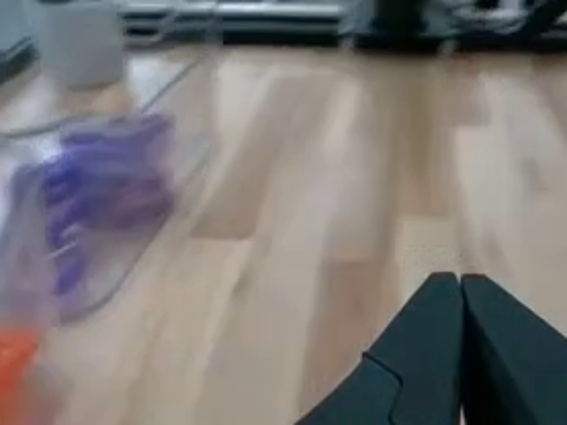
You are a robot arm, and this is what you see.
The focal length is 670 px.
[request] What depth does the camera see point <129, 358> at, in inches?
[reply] 12.9in.
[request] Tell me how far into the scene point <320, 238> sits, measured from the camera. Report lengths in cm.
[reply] 40.4cm.
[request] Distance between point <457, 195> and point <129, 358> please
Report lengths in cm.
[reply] 23.1cm.
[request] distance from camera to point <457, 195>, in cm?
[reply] 43.7cm.
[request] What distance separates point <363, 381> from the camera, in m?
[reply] 0.069m.
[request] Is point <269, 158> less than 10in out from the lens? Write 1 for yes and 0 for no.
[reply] 0
